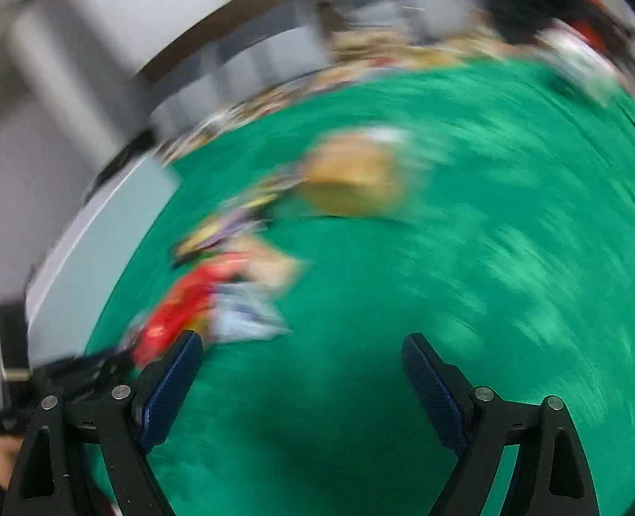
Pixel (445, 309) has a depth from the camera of 159 mm.
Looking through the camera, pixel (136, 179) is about 432 mm away.
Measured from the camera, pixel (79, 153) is 1559 mm away.
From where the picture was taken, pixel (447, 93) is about 337 mm away.
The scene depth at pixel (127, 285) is 356 mm.
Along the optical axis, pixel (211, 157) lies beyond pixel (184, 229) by 168 mm.
